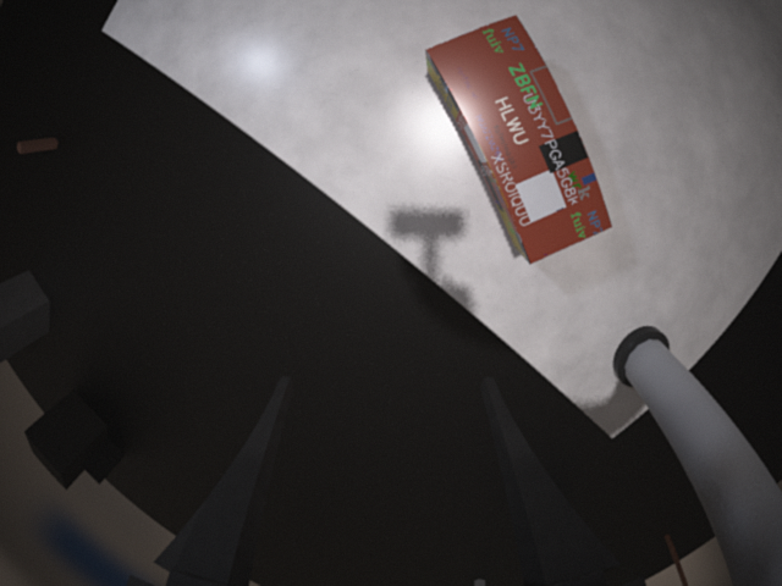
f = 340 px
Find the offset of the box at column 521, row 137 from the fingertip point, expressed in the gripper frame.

right: 113mm, then up: 71mm, then forward: 205mm

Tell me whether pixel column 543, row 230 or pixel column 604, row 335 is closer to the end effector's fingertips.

pixel column 543, row 230

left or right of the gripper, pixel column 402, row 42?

right

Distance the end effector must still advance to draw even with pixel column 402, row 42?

about 304mm

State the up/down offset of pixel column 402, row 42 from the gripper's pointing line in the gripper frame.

up: 169mm

